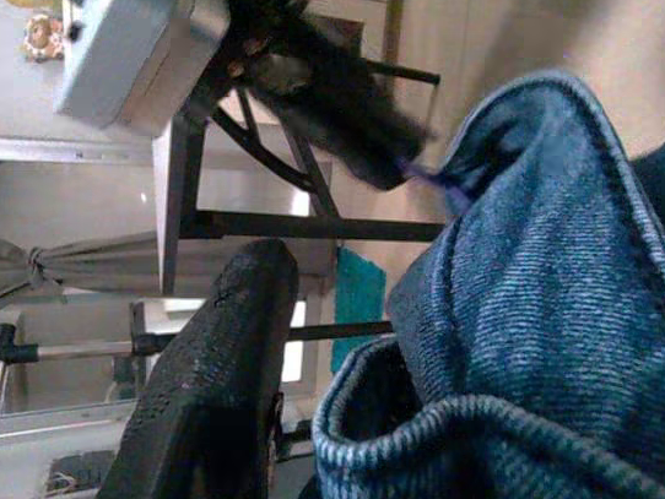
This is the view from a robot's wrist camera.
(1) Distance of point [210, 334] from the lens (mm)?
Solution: 67 mm.
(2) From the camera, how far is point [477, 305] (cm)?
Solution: 8 cm.
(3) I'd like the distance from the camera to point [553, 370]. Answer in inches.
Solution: 3 in.
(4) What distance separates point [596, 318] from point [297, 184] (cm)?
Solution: 70 cm.
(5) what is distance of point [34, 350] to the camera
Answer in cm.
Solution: 72 cm.
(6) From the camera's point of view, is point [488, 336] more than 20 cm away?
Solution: No.
